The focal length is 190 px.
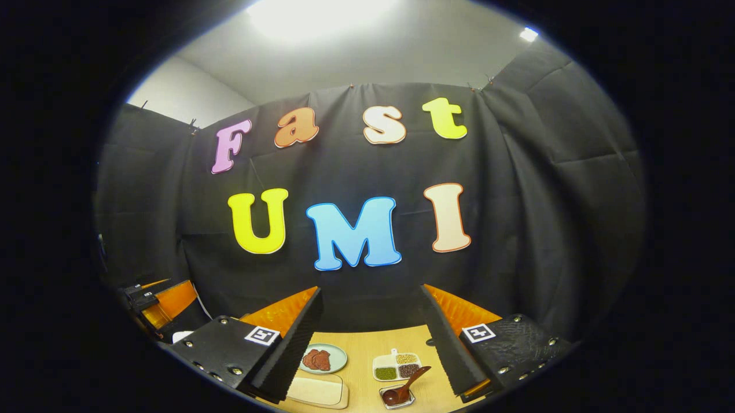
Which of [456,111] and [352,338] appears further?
[456,111]

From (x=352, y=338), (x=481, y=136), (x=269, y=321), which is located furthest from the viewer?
(x=481, y=136)

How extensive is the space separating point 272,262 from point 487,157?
3.678ft

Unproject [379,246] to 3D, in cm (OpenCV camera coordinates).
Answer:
(4.7, 17.8, 71.7)

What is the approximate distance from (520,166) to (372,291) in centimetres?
90.9

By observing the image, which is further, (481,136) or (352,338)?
(481,136)

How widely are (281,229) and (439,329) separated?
0.768 meters

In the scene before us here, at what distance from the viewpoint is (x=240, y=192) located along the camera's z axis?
72.7 cm

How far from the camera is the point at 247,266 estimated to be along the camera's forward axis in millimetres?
699

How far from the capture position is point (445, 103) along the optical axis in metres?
0.774

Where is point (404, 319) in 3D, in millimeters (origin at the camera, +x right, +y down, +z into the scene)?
(165, 572, 676)

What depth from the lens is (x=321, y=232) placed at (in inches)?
28.76

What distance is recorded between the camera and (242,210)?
0.719 m

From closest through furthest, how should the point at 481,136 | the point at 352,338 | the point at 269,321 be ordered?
the point at 269,321 → the point at 352,338 → the point at 481,136

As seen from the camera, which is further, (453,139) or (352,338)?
(453,139)

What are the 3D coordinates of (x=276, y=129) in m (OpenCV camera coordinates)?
(-0.453, -0.439, 0.775)

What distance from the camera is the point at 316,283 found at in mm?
709

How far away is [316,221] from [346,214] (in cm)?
13.2

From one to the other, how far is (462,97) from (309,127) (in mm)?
872

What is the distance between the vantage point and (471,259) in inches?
27.01

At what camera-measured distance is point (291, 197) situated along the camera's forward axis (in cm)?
74.3

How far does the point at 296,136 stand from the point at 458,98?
0.906 meters

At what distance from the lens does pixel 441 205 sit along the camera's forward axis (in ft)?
2.348
